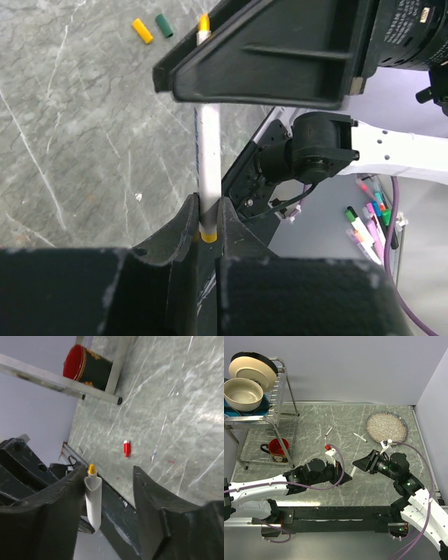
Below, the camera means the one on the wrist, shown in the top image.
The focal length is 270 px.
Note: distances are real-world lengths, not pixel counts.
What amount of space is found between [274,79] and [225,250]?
80mm

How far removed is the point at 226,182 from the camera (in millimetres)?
400

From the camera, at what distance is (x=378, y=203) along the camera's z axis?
69.1 centimetres

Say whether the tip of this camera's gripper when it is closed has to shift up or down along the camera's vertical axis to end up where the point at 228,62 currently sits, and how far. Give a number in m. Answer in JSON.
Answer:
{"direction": "up", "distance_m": 0.062}

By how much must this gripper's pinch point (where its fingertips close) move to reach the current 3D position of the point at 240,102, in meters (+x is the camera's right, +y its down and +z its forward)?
(0.014, -0.047, -0.028)

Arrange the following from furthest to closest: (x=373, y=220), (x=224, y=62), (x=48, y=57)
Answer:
1. (x=373, y=220)
2. (x=48, y=57)
3. (x=224, y=62)

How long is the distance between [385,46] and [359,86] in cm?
4.2

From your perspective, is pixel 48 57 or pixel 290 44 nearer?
pixel 290 44

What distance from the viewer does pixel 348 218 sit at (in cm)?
60.4

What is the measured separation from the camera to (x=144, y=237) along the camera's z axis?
31.0cm

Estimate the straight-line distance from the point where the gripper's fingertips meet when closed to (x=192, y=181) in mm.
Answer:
222

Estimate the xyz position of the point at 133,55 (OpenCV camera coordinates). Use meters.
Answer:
(-0.115, -0.147, 0.352)

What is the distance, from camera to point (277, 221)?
45.3cm

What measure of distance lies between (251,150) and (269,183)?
0.061m

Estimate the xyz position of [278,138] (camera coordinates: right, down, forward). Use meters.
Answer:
(0.099, -0.056, 0.491)

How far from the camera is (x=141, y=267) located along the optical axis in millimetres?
38

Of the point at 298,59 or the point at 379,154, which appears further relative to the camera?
the point at 379,154

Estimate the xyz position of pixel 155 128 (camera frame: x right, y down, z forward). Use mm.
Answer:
(-87, -52, 349)

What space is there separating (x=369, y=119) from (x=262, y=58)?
0.615 meters

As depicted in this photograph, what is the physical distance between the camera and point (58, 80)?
0.941ft

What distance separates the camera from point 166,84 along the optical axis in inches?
5.82

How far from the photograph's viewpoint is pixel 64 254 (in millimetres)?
36

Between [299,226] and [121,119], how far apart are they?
0.346 meters

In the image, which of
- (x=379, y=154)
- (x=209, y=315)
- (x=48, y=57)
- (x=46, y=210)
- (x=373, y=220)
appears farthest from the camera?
(x=373, y=220)

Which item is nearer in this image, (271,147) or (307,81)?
(307,81)

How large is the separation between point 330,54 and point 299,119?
254mm

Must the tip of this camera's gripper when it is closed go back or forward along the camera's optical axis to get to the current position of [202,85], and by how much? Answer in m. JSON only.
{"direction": "back", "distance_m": 0.037}
